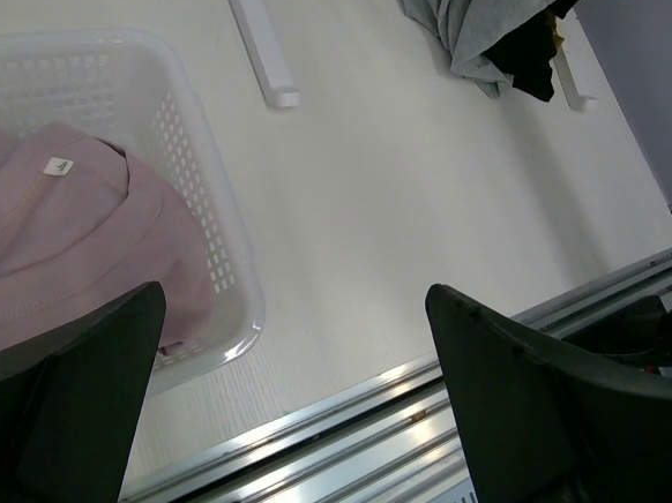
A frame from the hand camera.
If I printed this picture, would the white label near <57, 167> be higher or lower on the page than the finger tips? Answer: Higher.
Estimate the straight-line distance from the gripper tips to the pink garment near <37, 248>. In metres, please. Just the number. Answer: 0.181
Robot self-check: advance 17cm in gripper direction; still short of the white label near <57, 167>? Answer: No.
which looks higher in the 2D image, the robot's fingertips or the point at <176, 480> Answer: The robot's fingertips.
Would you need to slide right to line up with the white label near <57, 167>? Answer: No.
